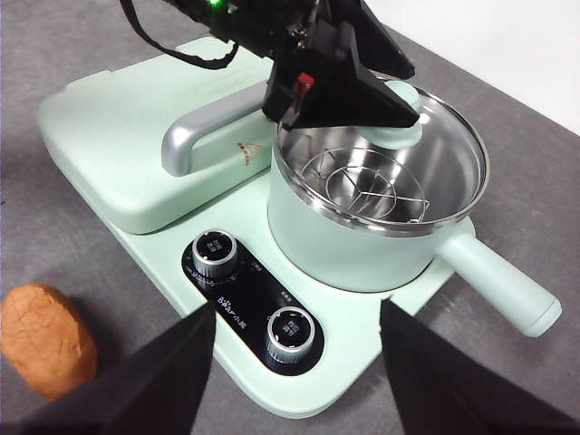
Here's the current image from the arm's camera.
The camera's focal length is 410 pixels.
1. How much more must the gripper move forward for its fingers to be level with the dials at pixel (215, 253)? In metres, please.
approximately 0.173 metres
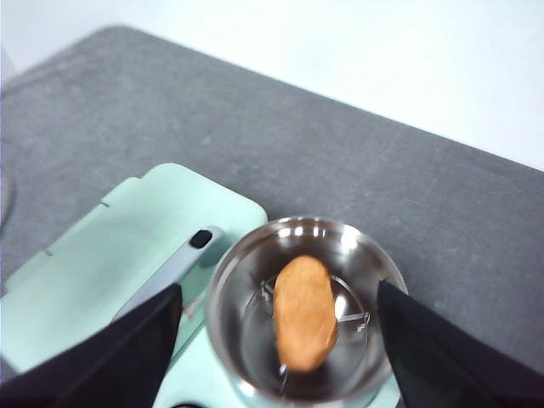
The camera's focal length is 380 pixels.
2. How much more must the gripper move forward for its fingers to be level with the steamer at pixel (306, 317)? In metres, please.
approximately 0.130 metres
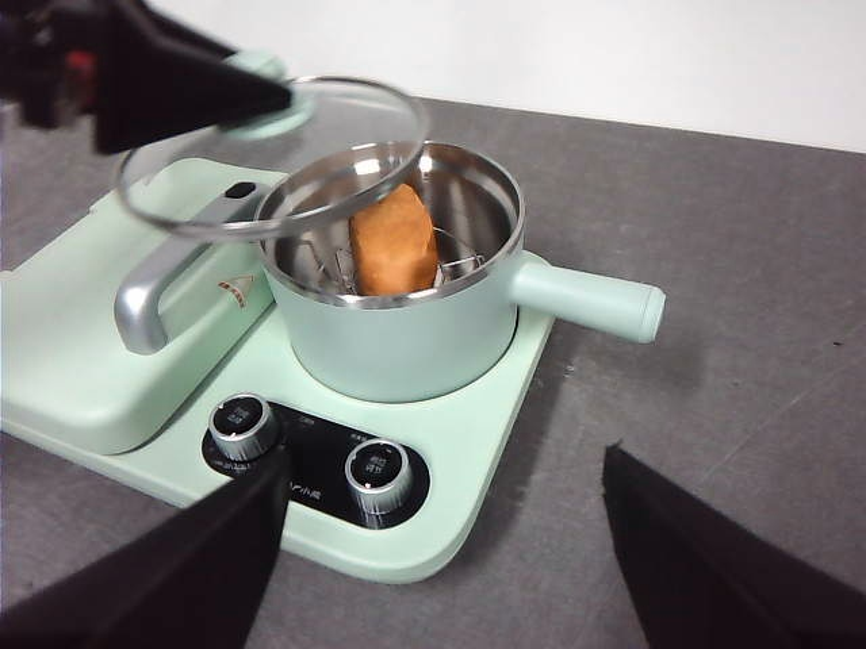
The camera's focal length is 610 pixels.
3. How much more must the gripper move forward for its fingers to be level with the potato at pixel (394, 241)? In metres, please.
approximately 0.232 metres
